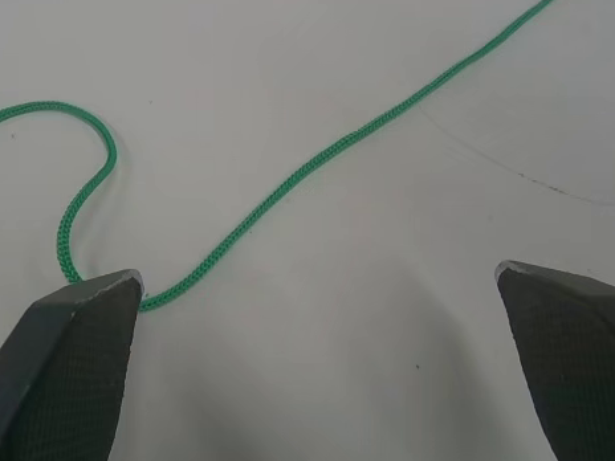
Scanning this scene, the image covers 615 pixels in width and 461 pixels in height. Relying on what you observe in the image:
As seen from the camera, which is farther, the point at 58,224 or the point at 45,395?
the point at 58,224

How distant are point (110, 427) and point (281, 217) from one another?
71 millimetres

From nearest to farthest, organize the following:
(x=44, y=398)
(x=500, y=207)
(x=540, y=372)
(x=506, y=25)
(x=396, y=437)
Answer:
1. (x=44, y=398)
2. (x=540, y=372)
3. (x=396, y=437)
4. (x=500, y=207)
5. (x=506, y=25)

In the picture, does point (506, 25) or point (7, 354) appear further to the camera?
point (506, 25)

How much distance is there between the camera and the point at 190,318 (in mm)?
122

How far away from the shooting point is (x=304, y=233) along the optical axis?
13.5 centimetres

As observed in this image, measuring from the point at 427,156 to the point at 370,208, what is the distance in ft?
0.083

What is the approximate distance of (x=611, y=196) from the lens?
0.486 ft

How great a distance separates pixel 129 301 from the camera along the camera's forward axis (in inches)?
3.55

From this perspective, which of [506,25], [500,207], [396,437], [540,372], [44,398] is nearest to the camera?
[44,398]

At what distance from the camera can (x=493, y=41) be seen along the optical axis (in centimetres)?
17.7

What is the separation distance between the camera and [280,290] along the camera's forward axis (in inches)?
5.00

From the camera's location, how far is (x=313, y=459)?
0.110 metres

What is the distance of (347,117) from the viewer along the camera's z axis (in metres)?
0.156

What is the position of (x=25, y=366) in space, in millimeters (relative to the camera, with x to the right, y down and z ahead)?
(-34, 16, 60)

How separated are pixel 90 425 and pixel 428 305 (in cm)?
8.2

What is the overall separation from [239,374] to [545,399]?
0.062 m

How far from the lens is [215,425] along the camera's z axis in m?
0.110

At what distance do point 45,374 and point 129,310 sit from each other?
0.030 m

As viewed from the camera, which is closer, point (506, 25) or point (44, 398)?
point (44, 398)

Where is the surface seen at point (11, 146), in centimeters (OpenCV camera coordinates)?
(-8.4, -2.4, 14.2)

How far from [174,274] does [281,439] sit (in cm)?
4.6

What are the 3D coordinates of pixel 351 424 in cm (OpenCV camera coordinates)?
(0.9, 4.2, 11.3)
